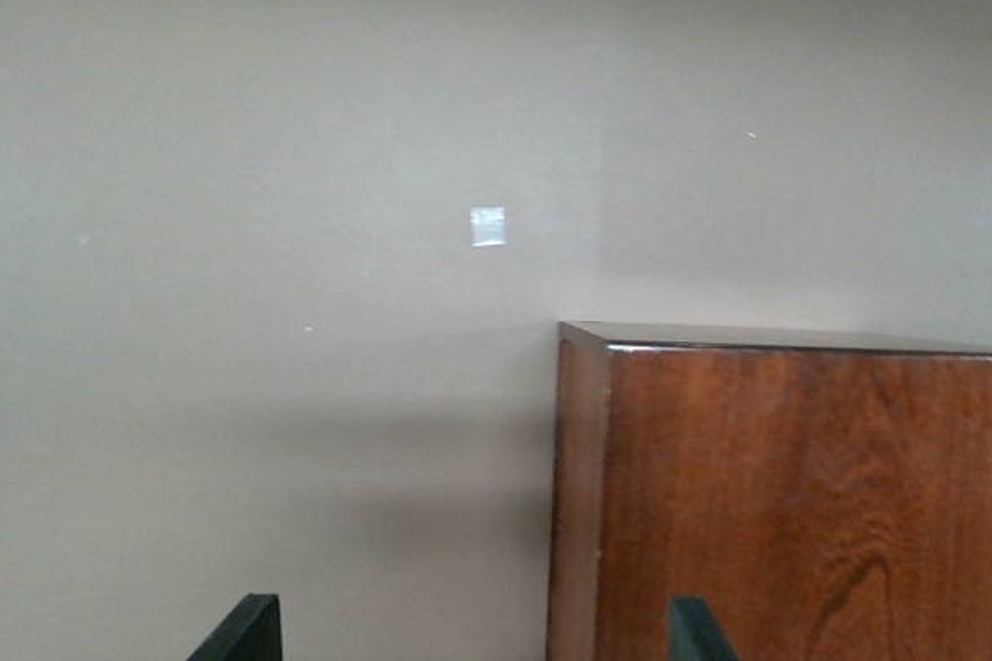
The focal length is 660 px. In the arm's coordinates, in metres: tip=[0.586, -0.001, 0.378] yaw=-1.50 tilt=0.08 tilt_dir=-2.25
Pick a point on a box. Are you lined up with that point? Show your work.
Box: at (800, 532)
Where the gripper would land: (477, 379)
Error right in the picture ≈ 0.174 m
Error up in the picture ≈ -0.056 m
Picture right, in the arm's axes = (cos(yaw), sin(yaw)) = (cos(-1.50), sin(-1.50)) = (0.071, -0.997)
Picture up, in the arm's axes = (-sin(yaw), cos(yaw)) = (0.997, 0.071)
Move = error right × picture right + error up × picture up = 0.174 × (0.071, -0.997) + (-0.056) × (0.997, 0.071) = (-0.043, -0.177) m
Goal = tip + move = (0.586, -0.001) + (-0.043, -0.177) = (0.543, -0.178) m
Length of the move = √((-0.043)² + (-0.177)²) = 0.182 m
Lined up (within 0.02 m)? 0.182 ≥ 0.02, so no
